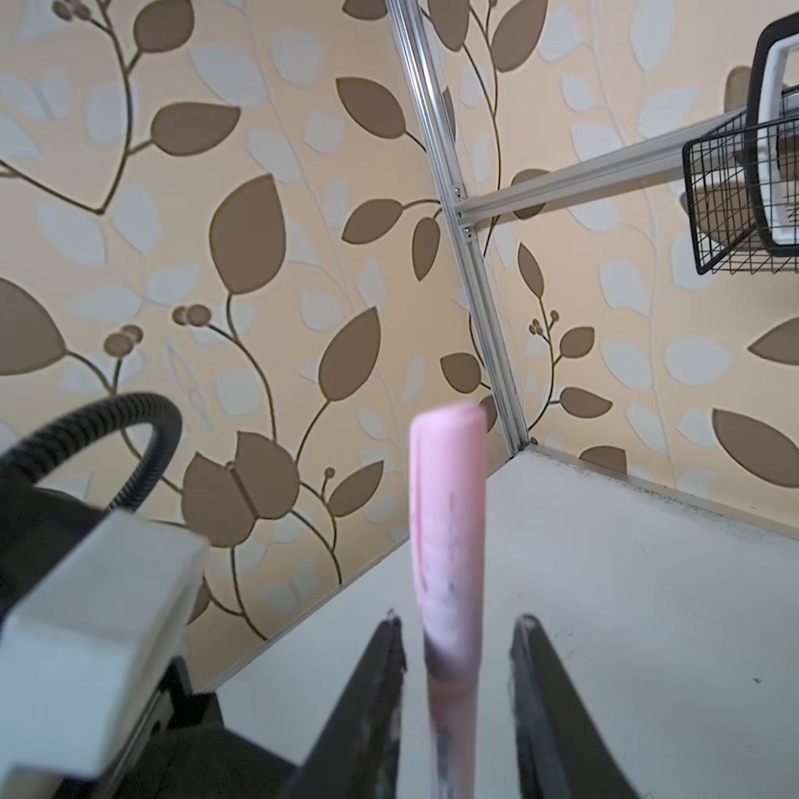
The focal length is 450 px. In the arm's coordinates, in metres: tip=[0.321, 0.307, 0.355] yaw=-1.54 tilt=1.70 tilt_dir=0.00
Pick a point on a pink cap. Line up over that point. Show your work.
Pink cap: pixel (448, 431)
Going straight down, the gripper lands at: (452, 643)
Offset right in the image ≈ 0.012 m
Offset up in the image ≈ -0.003 m
Image right, in the arm's axes = (cos(yaw), sin(yaw)) = (cos(-1.54), sin(-1.54)) = (0.031, -1.000)
Image up, in the arm's axes = (-sin(yaw), cos(yaw)) = (1.000, 0.031)
Move = offset right * image right + offset up * image up = 0.012 * (0.031, -1.000) + (-0.003) * (1.000, 0.031) = (-0.003, -0.012) m
Goal = tip + move = (0.321, 0.307) + (-0.003, -0.012) = (0.318, 0.295) m
Length of the move = sqrt((-0.003)^2 + (-0.012)^2) = 0.012 m
Lined up before the move (within 0.02 m)? 0.012 < 0.02, so yes
